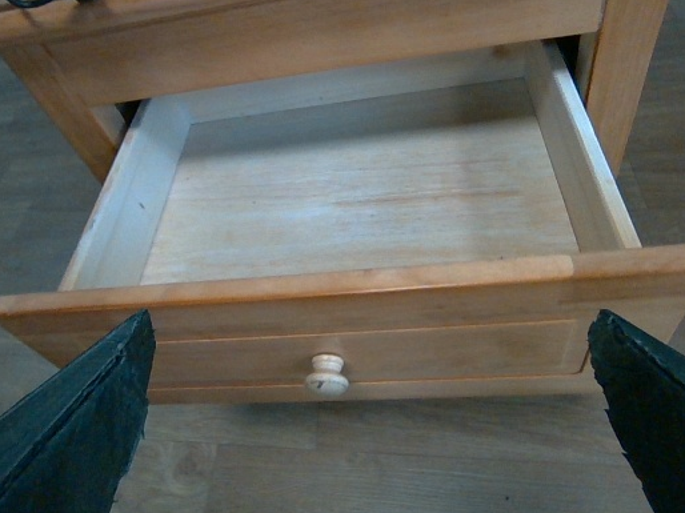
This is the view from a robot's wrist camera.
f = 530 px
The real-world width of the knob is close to 20 mm.
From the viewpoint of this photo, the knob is 303 mm away.
